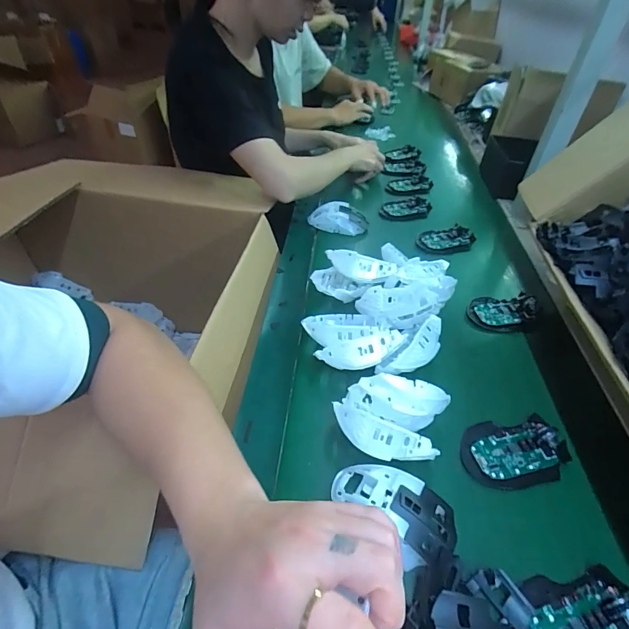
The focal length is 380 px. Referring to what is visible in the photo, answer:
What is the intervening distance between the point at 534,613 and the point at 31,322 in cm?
44.5

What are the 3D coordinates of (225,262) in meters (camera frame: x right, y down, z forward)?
(-0.168, -0.101, 0.737)

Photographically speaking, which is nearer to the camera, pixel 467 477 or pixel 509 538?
pixel 509 538

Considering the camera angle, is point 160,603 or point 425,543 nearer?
point 425,543

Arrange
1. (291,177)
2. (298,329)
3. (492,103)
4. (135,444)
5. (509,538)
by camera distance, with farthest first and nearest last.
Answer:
(492,103)
(291,177)
(298,329)
(509,538)
(135,444)

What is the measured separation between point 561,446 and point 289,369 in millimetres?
331

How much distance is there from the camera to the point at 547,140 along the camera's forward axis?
26.69 inches

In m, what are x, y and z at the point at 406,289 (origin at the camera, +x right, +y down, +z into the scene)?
(0.124, -0.035, 0.503)

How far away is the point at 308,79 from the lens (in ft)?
4.655

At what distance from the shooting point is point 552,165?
596mm

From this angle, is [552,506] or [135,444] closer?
[135,444]

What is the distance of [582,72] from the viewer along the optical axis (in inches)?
23.62

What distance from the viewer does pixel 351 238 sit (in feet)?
2.356

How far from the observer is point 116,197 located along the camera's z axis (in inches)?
25.97

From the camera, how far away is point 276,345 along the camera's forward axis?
526mm

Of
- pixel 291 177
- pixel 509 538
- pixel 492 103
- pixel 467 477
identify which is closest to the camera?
pixel 509 538

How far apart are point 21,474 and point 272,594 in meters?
0.331

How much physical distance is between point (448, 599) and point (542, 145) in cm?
75.6

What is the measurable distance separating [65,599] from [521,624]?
399 mm

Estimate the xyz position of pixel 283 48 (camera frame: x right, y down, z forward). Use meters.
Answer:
(-0.089, -0.788, 1.130)

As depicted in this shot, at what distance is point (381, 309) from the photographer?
1.640 feet

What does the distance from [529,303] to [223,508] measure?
1.706 feet

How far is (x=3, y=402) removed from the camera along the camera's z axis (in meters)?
0.275
